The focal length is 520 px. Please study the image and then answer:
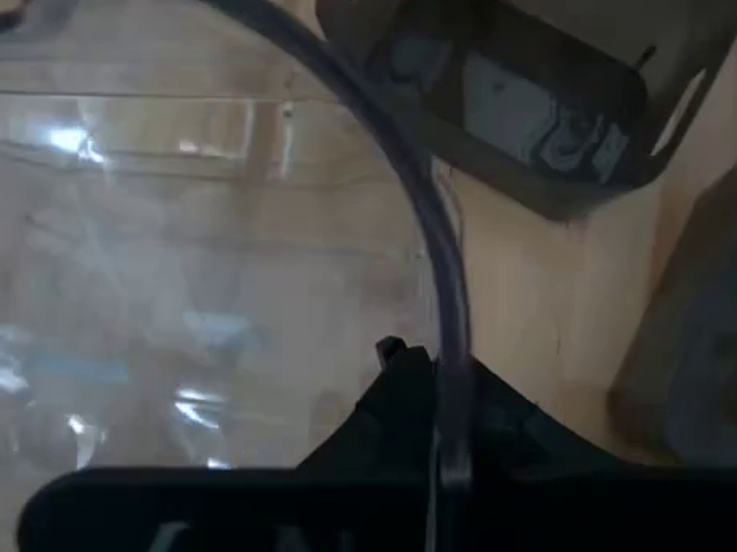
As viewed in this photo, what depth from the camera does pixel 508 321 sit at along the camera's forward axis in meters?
0.306

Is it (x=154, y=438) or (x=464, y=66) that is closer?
(x=154, y=438)

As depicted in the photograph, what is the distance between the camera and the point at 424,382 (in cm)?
8.4

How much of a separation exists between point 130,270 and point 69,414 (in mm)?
85

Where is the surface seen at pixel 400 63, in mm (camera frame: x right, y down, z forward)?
(21, -139, 339)

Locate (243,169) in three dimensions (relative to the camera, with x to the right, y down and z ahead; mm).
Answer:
(-75, -64, 317)

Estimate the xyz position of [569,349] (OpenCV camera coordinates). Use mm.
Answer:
(119, 43, 301)

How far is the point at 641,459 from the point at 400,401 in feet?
0.883

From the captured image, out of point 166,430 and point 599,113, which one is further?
point 599,113

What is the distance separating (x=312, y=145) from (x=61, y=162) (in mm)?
150

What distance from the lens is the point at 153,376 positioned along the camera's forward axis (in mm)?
292

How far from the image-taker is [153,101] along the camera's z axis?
32.7 cm

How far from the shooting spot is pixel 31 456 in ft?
0.931

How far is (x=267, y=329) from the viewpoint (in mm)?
296

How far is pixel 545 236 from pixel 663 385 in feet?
0.373

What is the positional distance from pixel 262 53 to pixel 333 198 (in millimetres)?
109

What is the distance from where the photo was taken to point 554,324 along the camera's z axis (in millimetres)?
304

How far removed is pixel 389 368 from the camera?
9.1cm

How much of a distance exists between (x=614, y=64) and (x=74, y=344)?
37.3 centimetres

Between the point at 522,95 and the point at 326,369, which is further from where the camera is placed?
the point at 522,95

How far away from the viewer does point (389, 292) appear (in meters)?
0.299
